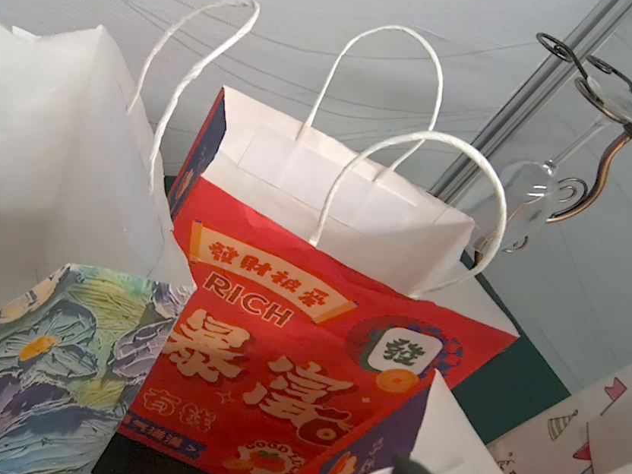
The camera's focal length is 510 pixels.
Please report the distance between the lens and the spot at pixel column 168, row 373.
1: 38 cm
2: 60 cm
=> 1
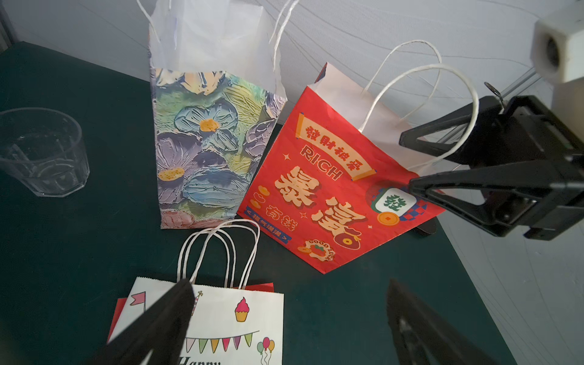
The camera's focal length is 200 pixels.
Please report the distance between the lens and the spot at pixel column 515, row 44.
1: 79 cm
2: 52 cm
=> 2
